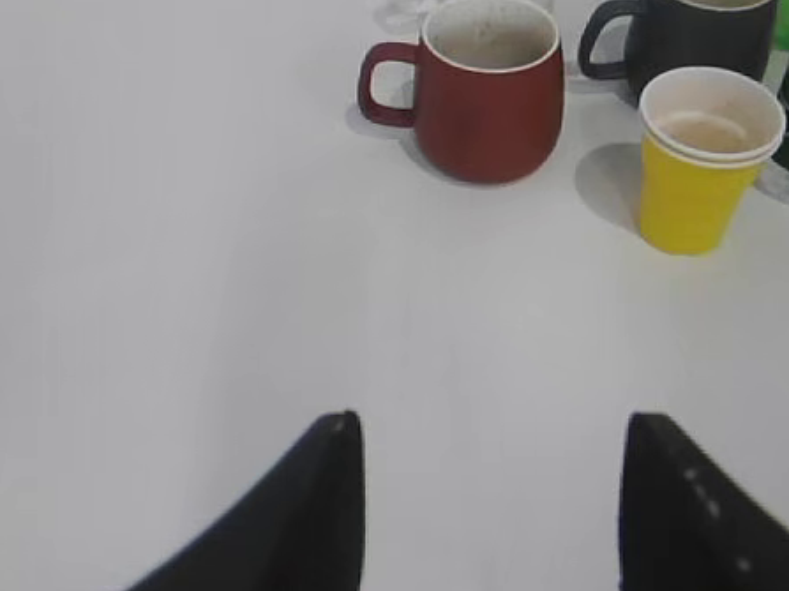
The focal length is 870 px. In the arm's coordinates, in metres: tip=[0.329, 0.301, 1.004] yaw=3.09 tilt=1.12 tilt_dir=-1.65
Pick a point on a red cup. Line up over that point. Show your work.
Red cup: pixel (489, 97)
Spot straight below the gripper: below the image
Error right in the image ~ 0.016 m
Error up in the image ~ 0.318 m
Image right, in the arm's axes = (cos(yaw), sin(yaw)) = (cos(3.09), sin(3.09)) = (-0.999, 0.052)
Image up, in the arm's axes = (-sin(yaw), cos(yaw)) = (-0.052, -0.999)
Move = error right * image right + error up * image up = 0.016 * (-0.999, 0.052) + 0.318 * (-0.052, -0.999) = (-0.033, -0.317) m
Target = tip + move = (0.329, 0.301) + (-0.033, -0.317) = (0.296, -0.016) m
Distance to move = sqrt((-0.033)**2 + (-0.317)**2) = 0.319 m
Lined up before the move (within 0.02 m)? 0.319 >= 0.02, so no
